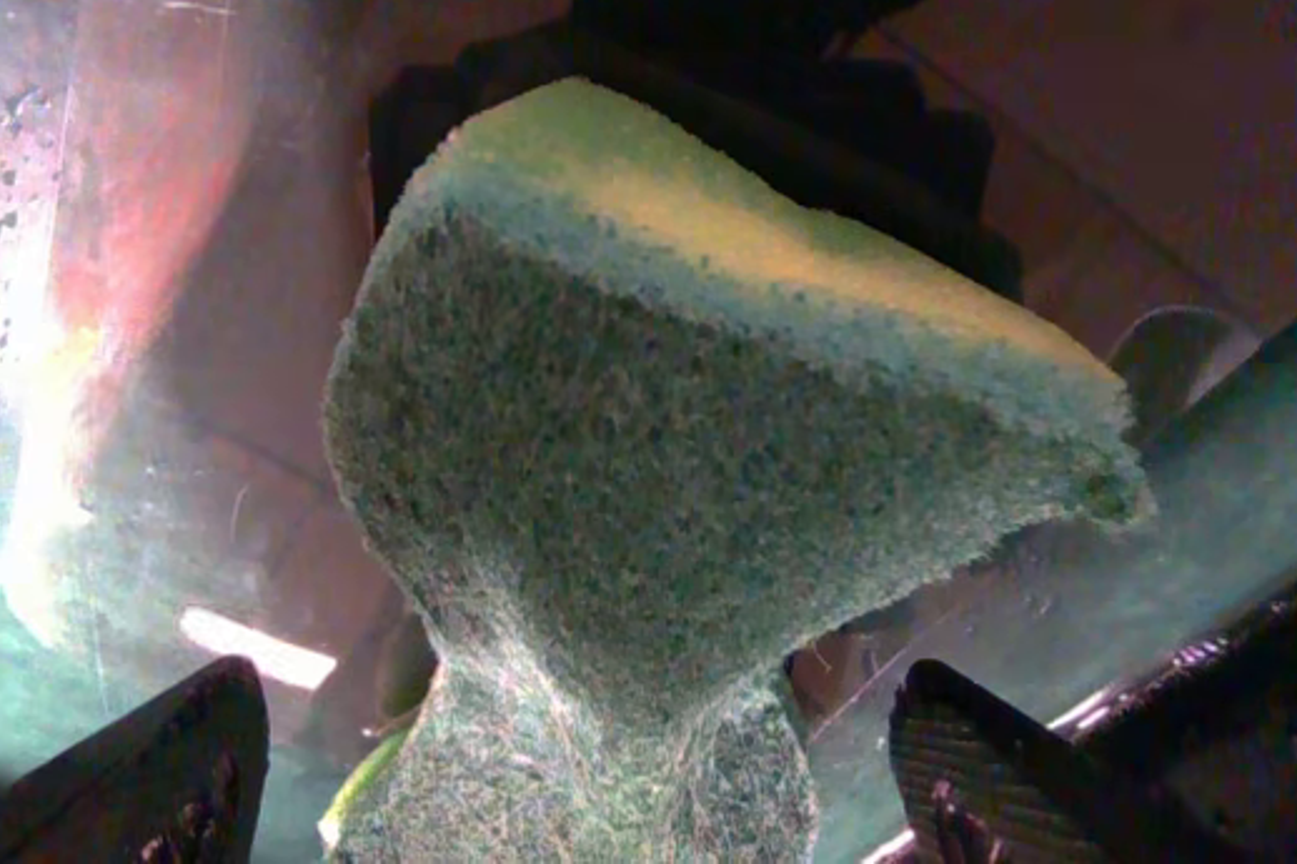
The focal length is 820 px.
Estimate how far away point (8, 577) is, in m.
0.12
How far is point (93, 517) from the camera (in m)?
0.11
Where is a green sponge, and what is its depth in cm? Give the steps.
Position in the image: (699, 421)
Edge pixels: (336, 470), (1138, 470)
Size in the image = 1138 - 336 = 802 px
Real size ≈ 7.0 cm
Depth = focal length · real size / size in the image = 820 · 7.0 / 802 = 7.2 cm
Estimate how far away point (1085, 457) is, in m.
0.06
